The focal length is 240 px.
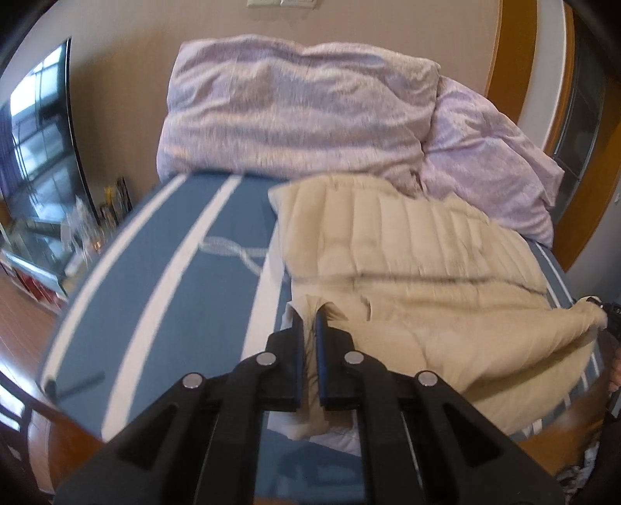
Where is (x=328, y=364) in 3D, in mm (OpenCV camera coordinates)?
(7, 39, 77)

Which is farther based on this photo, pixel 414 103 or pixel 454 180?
pixel 454 180

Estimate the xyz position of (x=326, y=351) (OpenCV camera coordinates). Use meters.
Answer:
(0.006, 0.037, 0.084)

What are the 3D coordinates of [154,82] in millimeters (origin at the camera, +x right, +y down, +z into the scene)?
(-460, -505, 454)

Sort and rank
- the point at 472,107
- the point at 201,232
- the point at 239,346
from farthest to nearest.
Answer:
the point at 472,107
the point at 201,232
the point at 239,346

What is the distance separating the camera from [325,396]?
6.5 cm

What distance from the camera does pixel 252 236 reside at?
0.35 metres

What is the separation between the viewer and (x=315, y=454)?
0.491 feet

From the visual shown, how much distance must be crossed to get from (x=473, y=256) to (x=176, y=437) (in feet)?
1.32

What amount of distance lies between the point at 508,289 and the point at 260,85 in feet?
2.00

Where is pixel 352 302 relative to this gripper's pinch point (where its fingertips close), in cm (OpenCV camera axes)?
(4.6, 1.8, 11.9)

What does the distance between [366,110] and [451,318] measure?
1.386ft

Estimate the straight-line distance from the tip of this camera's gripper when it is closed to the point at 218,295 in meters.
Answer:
0.17

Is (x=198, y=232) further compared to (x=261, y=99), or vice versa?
(x=261, y=99)

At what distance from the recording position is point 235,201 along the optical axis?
1.359 feet

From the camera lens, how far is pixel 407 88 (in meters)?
0.41

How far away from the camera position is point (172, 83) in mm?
406

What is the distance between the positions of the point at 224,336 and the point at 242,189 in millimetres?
311

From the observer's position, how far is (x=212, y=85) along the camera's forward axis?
15.66 inches

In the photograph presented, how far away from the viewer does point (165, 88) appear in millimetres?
478

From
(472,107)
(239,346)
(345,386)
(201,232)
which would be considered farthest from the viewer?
(472,107)

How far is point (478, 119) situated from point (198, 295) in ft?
2.21

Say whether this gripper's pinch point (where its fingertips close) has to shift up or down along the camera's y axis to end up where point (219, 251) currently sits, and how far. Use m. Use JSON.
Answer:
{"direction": "up", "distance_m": 0.037}

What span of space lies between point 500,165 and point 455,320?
462 mm

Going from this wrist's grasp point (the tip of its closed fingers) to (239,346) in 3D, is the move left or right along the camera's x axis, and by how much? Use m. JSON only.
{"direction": "left", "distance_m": 0.070}

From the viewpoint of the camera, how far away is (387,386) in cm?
6.2

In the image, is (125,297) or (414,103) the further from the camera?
(414,103)
